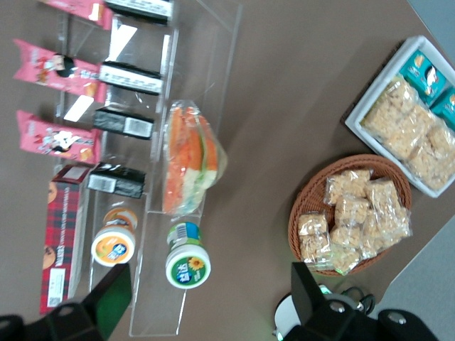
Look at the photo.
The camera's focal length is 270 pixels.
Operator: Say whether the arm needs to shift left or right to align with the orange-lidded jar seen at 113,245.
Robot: left
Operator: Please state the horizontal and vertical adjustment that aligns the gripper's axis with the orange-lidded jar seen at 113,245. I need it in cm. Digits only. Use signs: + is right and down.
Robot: [-15.0, 7.5]
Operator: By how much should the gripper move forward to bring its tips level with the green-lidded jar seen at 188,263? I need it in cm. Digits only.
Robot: 16.9
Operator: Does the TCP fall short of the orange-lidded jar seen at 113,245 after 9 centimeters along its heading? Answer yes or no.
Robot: yes
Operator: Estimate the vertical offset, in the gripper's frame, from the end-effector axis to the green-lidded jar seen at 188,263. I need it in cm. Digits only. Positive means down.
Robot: 8.3
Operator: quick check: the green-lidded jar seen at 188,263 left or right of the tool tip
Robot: left
